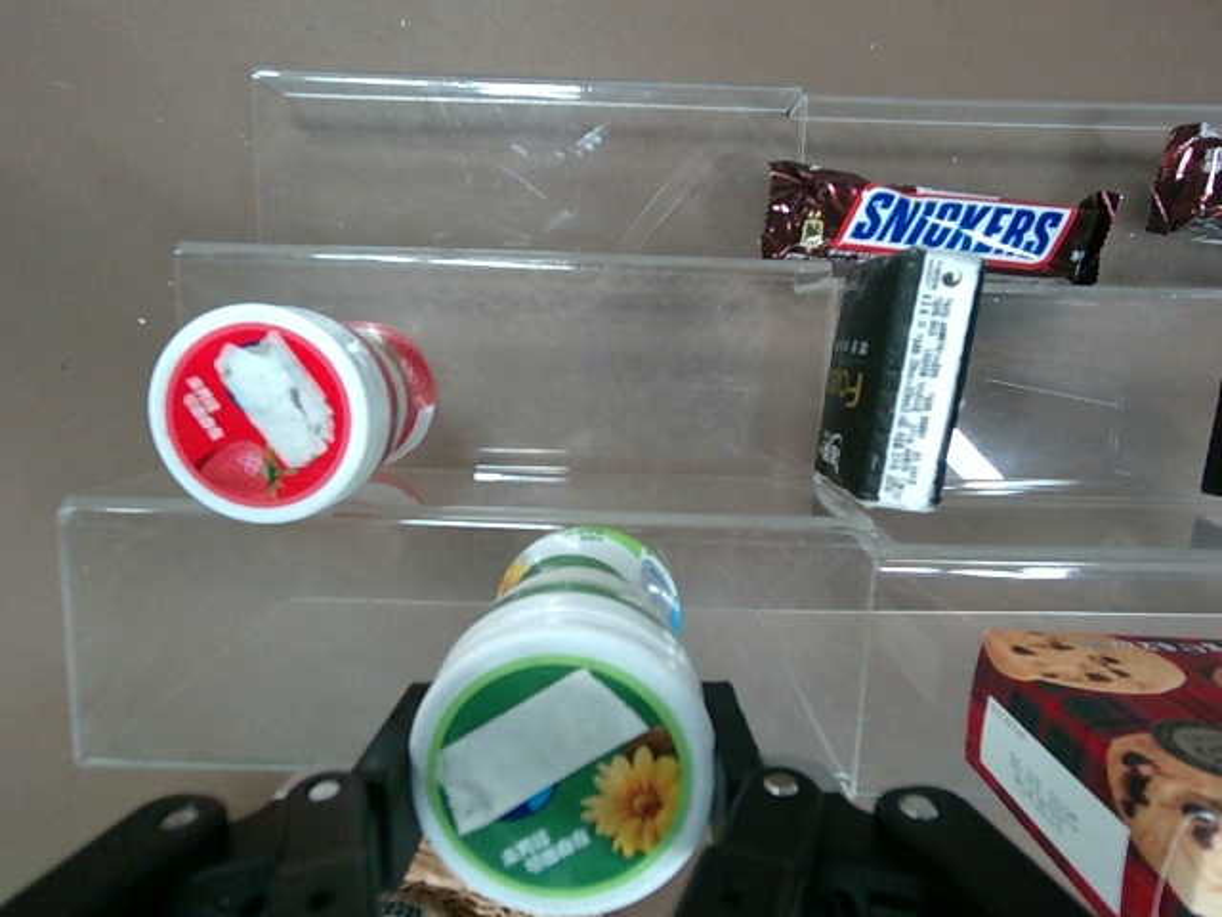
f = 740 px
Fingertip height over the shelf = 192 millimeters
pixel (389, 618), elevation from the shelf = 124 millimeters
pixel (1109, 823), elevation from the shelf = 198 millimeters
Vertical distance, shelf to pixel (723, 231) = 0 millimeters
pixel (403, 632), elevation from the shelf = 126 millimeters
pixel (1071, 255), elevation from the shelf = 40 millimeters
